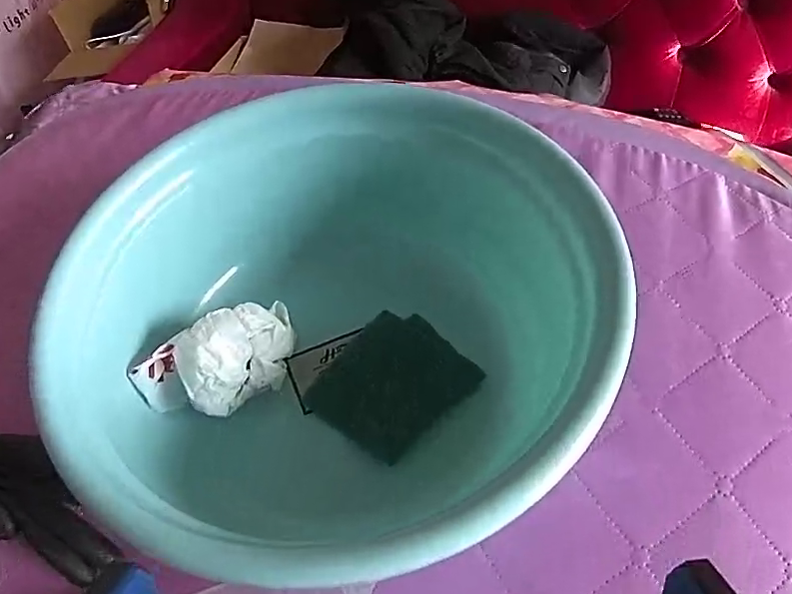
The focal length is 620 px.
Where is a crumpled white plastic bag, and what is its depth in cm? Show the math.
Location: (231, 356)
Opposite edges: (181, 381), (293, 330)
Size in pixels = sqrt((293 - 181)^2 + (381 - 330)^2) = 123 px
Physical size: about 6.3 cm
Depth = focal length * physical size / size in pixels = 620 * 6.3 / 123 = 31.8 cm
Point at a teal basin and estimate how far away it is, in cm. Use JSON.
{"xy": [584, 254], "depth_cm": 26.4}
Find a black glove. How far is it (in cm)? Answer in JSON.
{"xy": [0, 488], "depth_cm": 27.6}
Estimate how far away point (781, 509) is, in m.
0.274
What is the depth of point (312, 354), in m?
0.339
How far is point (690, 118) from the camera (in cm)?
98.1
